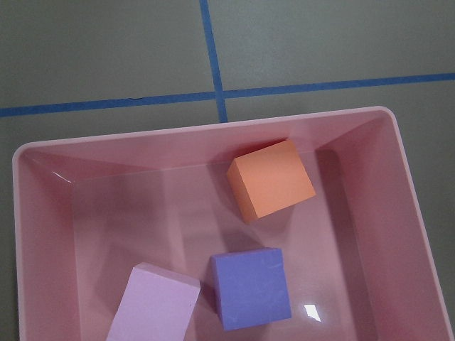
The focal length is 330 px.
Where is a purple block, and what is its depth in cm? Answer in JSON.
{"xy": [250, 278], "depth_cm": 29.5}
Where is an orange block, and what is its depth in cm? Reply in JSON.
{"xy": [269, 180], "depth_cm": 31.7}
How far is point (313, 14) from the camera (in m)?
0.44
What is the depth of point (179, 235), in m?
0.35
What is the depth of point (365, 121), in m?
0.32
